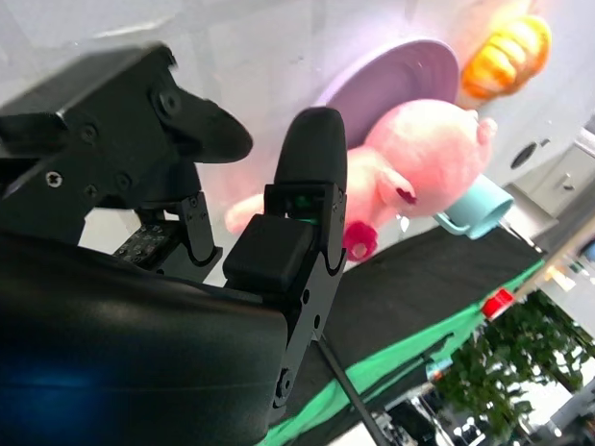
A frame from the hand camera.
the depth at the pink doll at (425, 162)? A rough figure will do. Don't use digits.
Thirty-one centimetres.
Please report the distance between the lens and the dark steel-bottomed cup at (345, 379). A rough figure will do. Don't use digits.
Dark steel-bottomed cup not found.
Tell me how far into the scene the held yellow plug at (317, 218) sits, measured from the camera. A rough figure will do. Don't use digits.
Can't see any held yellow plug.
